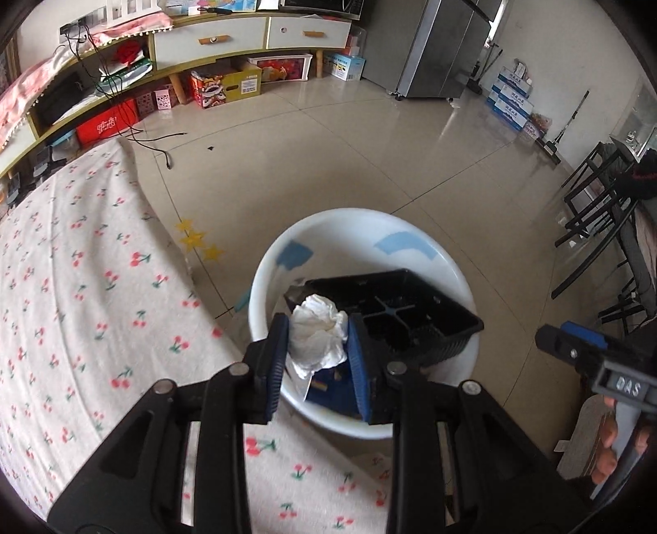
Query: Checking: how far is point <474, 141> from my camera right now? (Unit: inches) Digits only.
Result: 44.0
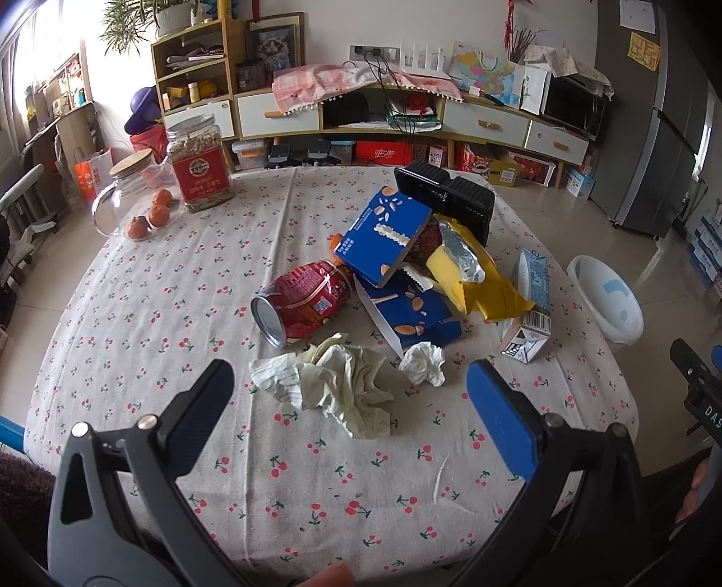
Query: Checking: how far is point <136, 407> from my camera right now? (Unit: inches) Digits only.
Result: 7.4
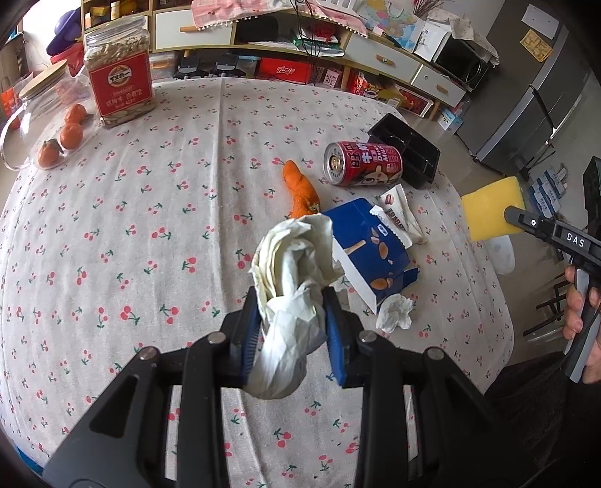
Query: Checking: how far is point <352, 136> from my camera right now? (Unit: inches) Digits only.
Result: 12.7
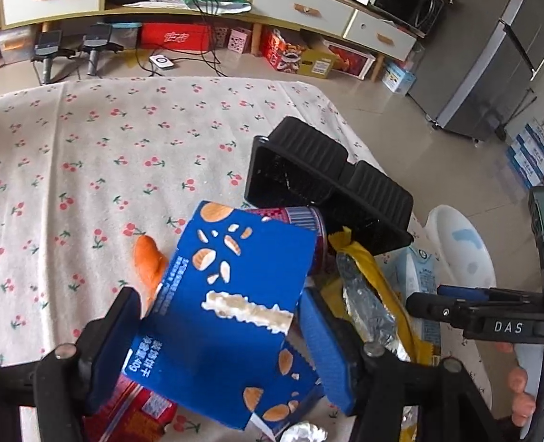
Query: Checking: how far is point <428, 154> from my camera right now? (Unit: inches) Digits only.
Result: 48.9
